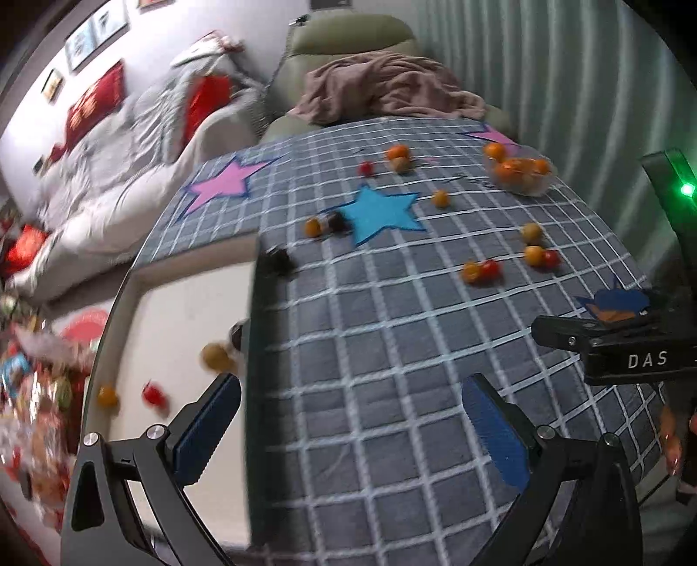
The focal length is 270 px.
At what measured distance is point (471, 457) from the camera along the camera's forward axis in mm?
147

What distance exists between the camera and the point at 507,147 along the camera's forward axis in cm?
33.8

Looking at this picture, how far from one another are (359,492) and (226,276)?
24.8 centimetres

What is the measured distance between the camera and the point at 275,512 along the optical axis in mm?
136

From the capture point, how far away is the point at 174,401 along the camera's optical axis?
0.190m

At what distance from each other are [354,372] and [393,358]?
32 mm

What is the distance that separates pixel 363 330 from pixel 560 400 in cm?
18.0

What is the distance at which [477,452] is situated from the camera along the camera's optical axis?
0.487ft

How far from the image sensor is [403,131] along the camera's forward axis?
0.491m

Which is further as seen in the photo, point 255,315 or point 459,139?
point 459,139

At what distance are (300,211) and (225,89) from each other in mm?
1151

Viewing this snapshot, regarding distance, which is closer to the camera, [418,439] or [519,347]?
[418,439]

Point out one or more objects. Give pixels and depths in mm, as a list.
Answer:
- tray (183,304): 258 mm
- dark fruit (237,334): 203 mm

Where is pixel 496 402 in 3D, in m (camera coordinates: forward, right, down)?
(0.082, 0.052, 0.038)

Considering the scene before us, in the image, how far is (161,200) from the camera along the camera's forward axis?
33.65 inches

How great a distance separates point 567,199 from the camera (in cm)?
30.9

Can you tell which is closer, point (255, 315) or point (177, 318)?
point (255, 315)

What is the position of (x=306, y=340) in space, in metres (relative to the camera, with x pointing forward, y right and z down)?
(0.219, -0.037, 0.036)
